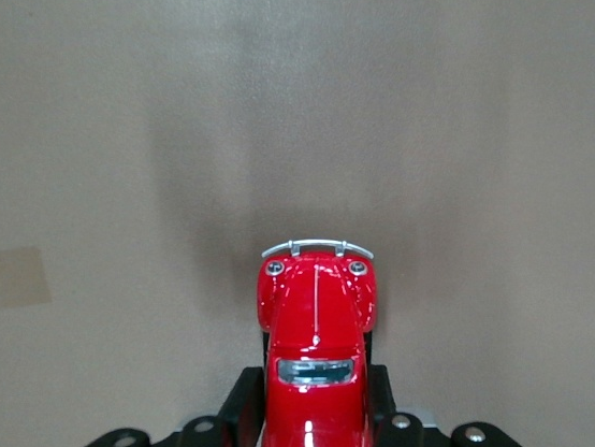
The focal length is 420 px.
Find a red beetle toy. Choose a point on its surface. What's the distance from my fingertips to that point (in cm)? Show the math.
Where the fingertips would meet: pixel (315, 388), depth ~ 16.4 cm
Red beetle toy: pixel (315, 372), depth ~ 13.1 cm
Ahead = object depth - fingertip depth = 13.1 - 16.4 = -3.3 cm
Right of the fingertips ~ 0.2 cm
Down from the fingertips ~ -1.8 cm
Distance = sqrt(ahead**2 + right**2 + down**2) = sqrt((-3.3)**2 + 0.2**2 + (-1.8)**2) = 3.8 cm
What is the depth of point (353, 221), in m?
0.17
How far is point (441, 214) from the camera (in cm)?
17.2
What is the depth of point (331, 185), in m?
0.17
